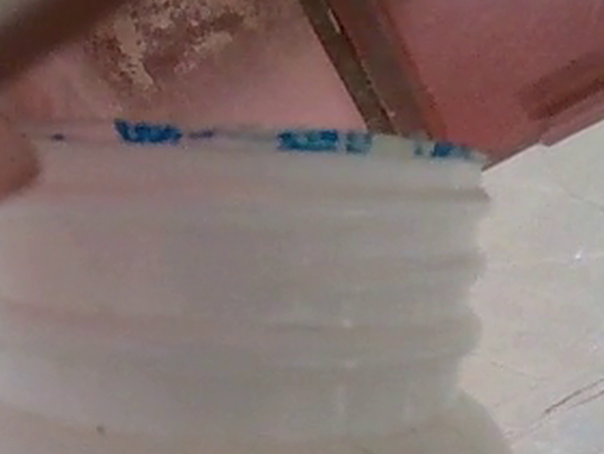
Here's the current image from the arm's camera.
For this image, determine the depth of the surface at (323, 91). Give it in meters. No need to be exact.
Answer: ~0.10m
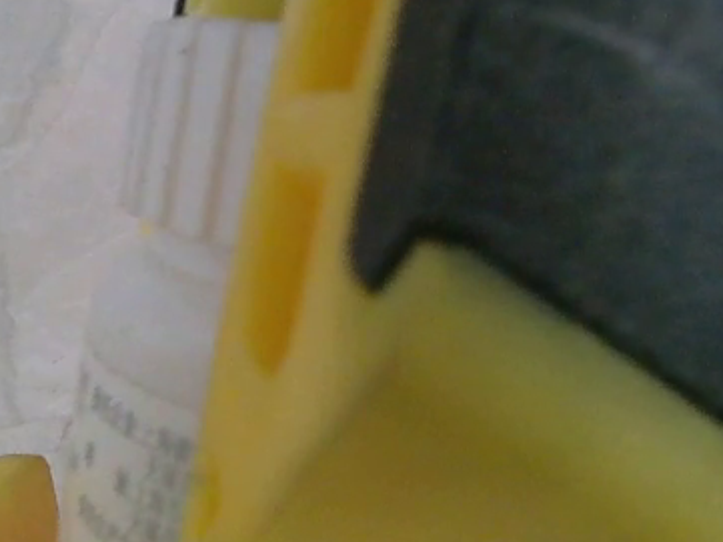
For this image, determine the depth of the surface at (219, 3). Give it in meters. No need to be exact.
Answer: ~0.08m
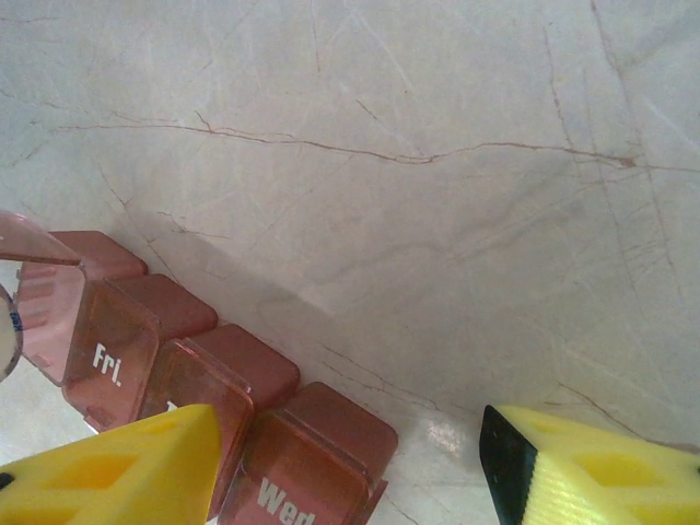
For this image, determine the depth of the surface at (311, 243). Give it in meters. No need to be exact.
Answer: ~0.11m
